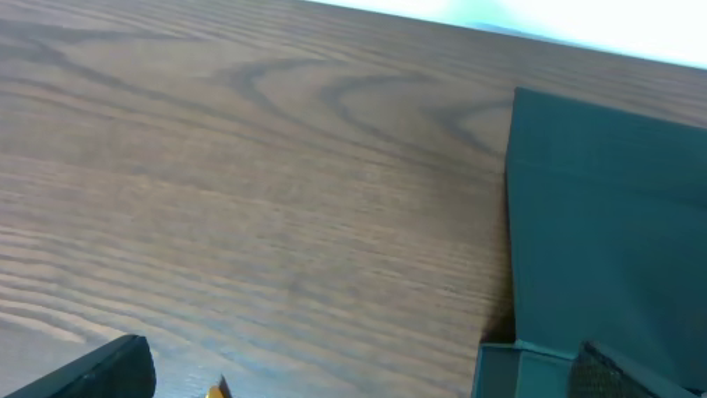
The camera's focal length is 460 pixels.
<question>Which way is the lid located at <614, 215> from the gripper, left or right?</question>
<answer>Right.</answer>
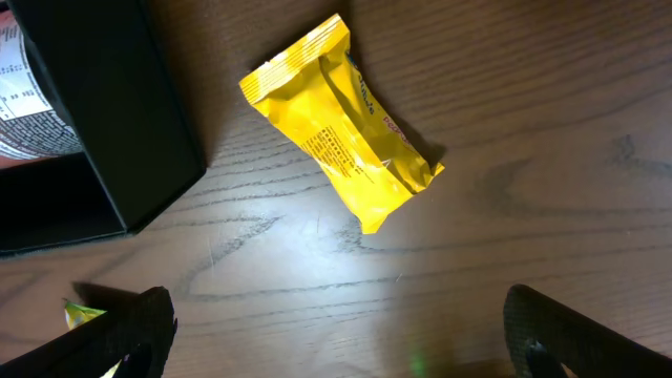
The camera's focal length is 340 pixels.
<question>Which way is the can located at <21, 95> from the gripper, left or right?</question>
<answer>Left.</answer>
